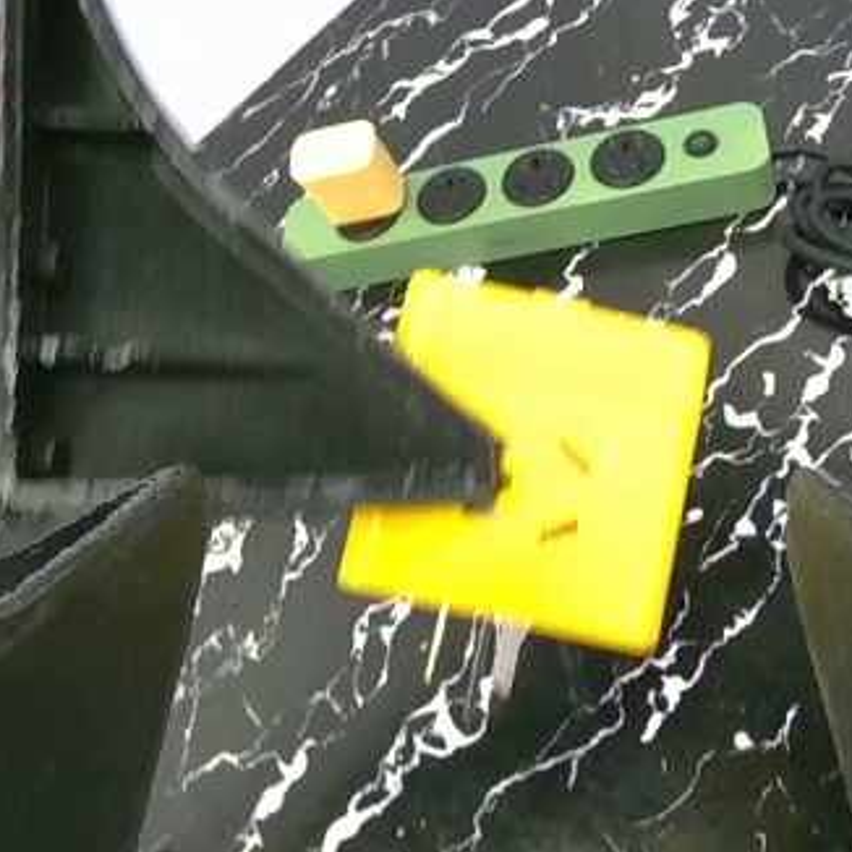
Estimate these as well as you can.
<question>If this image were rotated 180 degrees, which side of the green power strip would the gripper be on, right or left?</question>
<answer>right</answer>
<question>If this photo were mirrored left to right, would the green power strip end up on the left half?</question>
<answer>yes</answer>
